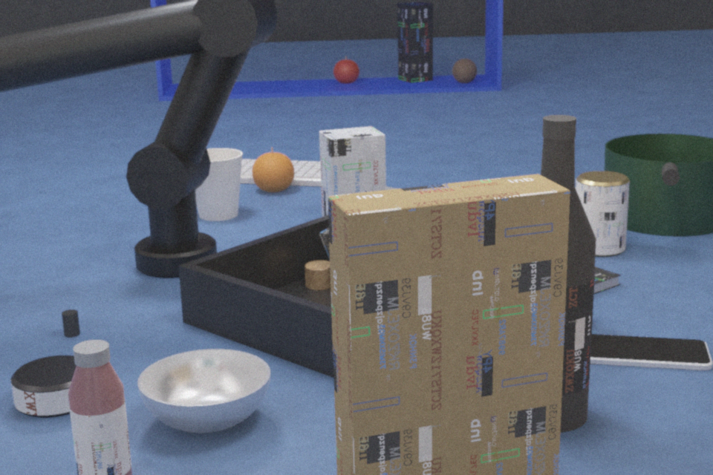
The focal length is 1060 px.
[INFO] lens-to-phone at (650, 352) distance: 1.2 m.
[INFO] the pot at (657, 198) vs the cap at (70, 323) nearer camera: The cap.
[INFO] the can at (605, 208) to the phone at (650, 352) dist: 0.3 m.
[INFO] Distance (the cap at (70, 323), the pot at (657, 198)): 0.9 m.
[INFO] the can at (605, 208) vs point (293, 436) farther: The can at (605, 208).
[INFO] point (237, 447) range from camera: 1.0 m.
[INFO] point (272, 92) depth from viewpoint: 2.8 m.
